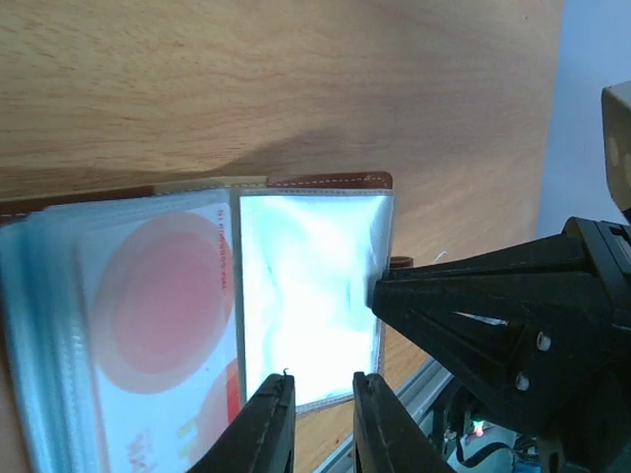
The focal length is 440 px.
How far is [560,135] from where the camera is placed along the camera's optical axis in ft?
1.99

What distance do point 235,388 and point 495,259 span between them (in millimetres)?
110

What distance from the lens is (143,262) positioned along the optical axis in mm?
120

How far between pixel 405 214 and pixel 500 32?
0.21m

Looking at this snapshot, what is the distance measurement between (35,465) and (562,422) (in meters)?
0.17

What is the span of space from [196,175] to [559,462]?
6.16 inches

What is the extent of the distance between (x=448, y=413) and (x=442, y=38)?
30.3 centimetres

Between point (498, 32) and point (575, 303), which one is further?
point (498, 32)

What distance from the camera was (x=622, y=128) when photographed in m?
0.13

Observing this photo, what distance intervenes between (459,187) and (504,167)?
127 millimetres

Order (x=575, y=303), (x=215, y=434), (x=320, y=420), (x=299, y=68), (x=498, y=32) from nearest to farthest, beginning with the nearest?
(x=575, y=303)
(x=215, y=434)
(x=299, y=68)
(x=320, y=420)
(x=498, y=32)

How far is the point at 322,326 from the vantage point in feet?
0.57

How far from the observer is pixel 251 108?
163 mm

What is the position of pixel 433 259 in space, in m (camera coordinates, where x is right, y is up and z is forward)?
(0.089, -0.018, 0.328)

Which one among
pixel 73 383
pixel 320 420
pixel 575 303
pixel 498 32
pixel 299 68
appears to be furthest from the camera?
pixel 498 32

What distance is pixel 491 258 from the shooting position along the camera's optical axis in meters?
0.17

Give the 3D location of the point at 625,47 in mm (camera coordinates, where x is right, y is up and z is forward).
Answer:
(396, 242, 549)

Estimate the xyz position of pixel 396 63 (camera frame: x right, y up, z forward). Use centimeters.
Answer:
(4.5, 9.6, 24.2)

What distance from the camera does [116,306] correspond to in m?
0.12

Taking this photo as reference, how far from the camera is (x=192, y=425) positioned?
0.14 meters

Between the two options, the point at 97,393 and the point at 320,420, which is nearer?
the point at 97,393

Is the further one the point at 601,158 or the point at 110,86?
the point at 601,158

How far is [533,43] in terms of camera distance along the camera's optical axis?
1.524 feet
